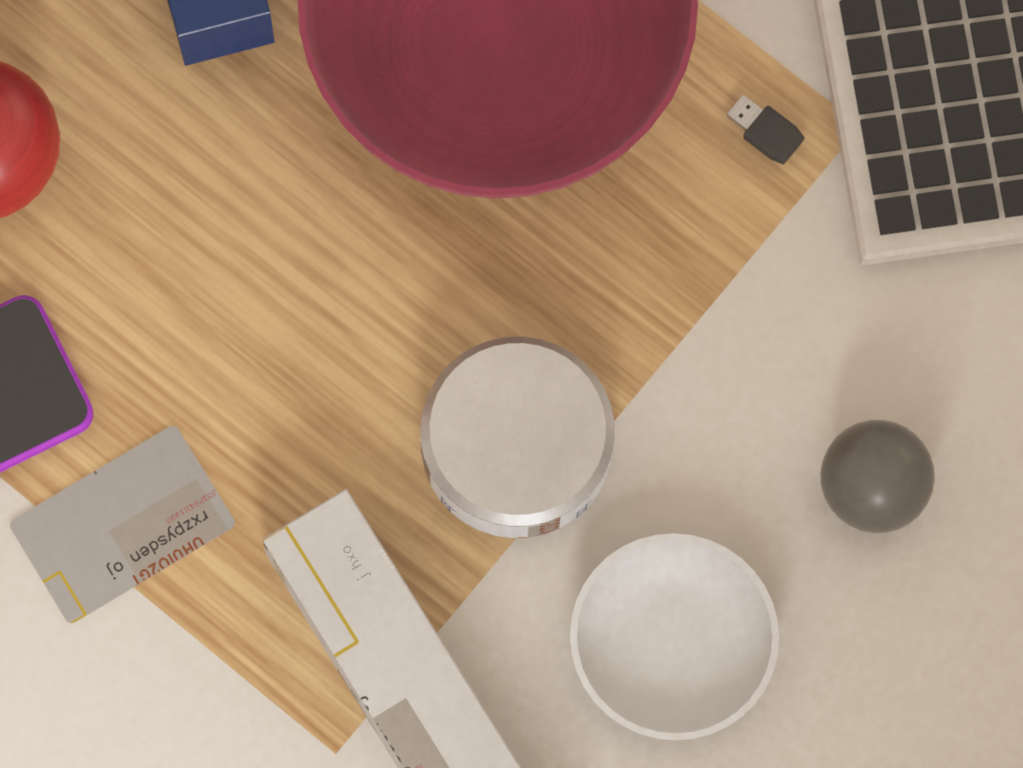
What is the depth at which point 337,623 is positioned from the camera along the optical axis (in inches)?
64.80

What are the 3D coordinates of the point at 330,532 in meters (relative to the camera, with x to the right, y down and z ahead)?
(-0.078, 0.064, 1.655)

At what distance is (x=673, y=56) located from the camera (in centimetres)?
170.2

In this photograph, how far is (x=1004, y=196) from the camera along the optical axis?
1.72 metres

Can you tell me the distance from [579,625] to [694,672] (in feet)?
0.19

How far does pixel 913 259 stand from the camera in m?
1.73

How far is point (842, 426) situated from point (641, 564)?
4.43 inches

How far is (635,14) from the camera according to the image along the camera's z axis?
173.3cm

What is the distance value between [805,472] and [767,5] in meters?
0.22

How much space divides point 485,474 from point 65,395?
0.632ft

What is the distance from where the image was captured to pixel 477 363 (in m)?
1.68

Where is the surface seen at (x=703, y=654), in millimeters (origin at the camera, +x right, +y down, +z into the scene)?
(84, 118, 1678)

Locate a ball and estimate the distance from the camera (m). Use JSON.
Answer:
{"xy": [877, 476], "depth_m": 1.652}

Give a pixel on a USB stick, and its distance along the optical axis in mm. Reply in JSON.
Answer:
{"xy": [766, 130], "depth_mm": 1730}

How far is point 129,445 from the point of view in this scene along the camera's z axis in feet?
5.58

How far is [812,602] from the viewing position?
1.69 meters
